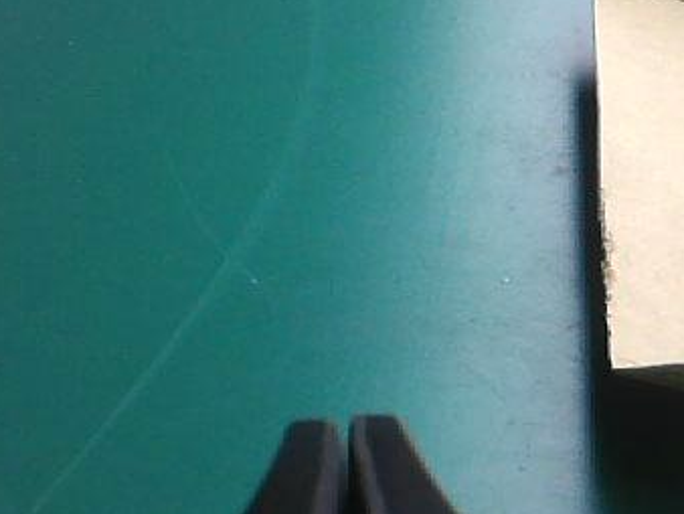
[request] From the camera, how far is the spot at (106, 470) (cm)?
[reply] 30.3 centimetres
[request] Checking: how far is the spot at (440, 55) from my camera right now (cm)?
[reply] 47.3 centimetres
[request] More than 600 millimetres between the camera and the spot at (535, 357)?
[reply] nope
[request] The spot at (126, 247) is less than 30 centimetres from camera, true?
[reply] nope
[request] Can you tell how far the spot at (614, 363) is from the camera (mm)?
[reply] 310 millimetres
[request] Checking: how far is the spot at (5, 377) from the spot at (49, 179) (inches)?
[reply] 4.0 inches
